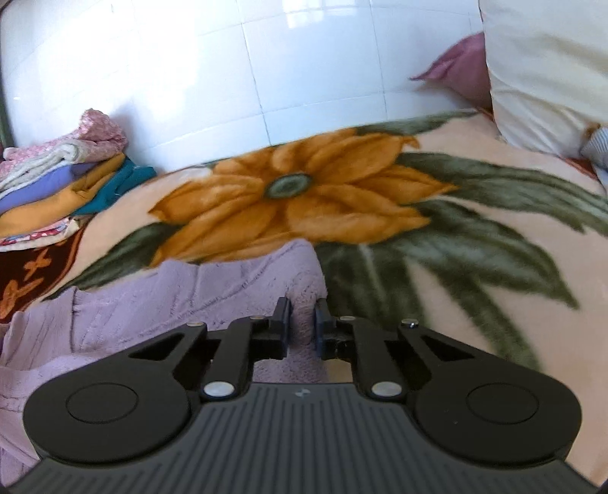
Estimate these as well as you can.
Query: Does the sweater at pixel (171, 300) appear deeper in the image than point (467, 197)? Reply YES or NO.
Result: NO
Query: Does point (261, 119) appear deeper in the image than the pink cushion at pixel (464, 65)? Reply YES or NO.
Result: YES
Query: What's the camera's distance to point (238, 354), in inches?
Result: Approximately 2.8in
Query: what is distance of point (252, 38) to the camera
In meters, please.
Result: Approximately 0.562m
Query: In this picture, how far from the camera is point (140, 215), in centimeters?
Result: Approximately 47.1cm
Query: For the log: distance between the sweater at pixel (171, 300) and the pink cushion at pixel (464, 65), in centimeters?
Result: Approximately 68.9cm
